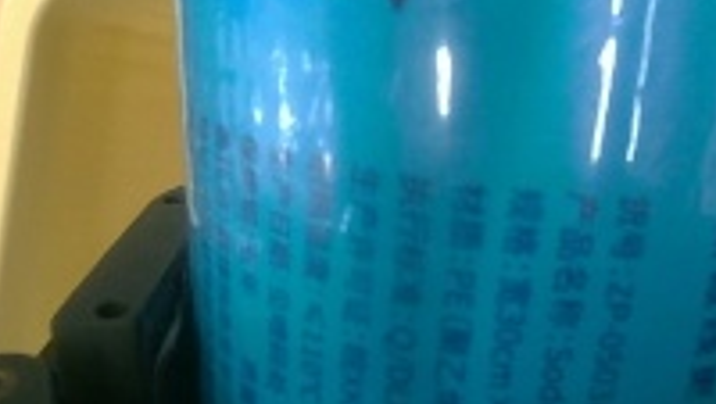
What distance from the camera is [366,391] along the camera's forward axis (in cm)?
5.8

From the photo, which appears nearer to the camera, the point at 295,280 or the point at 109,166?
the point at 295,280

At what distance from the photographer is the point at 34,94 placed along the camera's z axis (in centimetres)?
18.4

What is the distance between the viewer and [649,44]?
4.8 centimetres

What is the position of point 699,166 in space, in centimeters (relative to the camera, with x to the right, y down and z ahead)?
(2.3, -0.2, 5.2)

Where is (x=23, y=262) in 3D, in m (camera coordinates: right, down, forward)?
(-0.082, 0.015, 0.194)

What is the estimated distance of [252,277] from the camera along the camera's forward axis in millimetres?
61

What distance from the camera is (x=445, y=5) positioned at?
0.159ft

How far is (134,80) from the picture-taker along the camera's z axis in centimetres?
21.6

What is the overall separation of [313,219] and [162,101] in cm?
18.7

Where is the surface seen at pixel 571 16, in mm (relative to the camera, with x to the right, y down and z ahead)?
(13, -12, 48)

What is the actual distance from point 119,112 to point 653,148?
0.612ft

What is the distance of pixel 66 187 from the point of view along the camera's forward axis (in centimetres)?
20.3

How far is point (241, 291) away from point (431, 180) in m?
0.020

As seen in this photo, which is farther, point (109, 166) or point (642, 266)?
point (109, 166)

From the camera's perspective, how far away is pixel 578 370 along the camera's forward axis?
0.054 meters

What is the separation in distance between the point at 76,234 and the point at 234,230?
16.4cm

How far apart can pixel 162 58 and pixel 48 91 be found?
0.042 m

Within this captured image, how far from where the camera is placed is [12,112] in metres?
0.182

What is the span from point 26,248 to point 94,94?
0.138 feet
